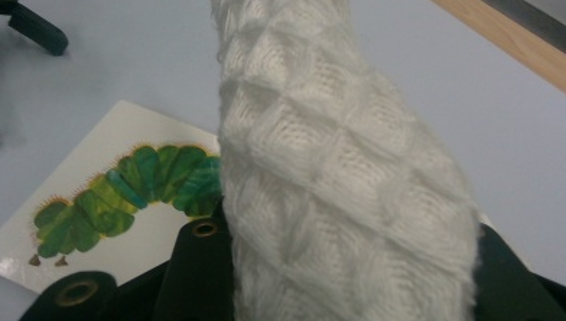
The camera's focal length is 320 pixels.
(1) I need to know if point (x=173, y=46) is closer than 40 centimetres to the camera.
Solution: Yes.
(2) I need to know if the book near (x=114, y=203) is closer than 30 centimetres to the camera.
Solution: Yes.
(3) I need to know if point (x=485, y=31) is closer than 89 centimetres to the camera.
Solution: Yes.
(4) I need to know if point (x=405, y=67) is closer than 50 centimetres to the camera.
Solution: Yes.
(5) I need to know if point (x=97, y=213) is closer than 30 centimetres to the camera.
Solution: Yes.
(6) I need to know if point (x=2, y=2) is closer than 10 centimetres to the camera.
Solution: No.
